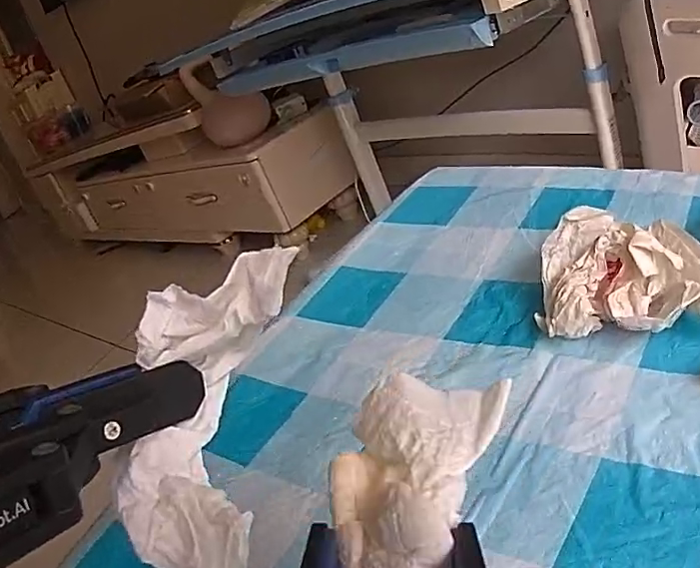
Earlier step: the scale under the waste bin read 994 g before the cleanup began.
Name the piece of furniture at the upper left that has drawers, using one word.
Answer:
cabinet
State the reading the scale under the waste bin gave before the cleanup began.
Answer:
994 g
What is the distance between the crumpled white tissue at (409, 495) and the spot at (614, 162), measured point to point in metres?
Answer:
1.0
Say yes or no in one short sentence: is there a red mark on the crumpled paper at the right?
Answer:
Yes, the crumpled paper at the right has a red mark on it.
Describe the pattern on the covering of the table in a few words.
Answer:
blue and white checks
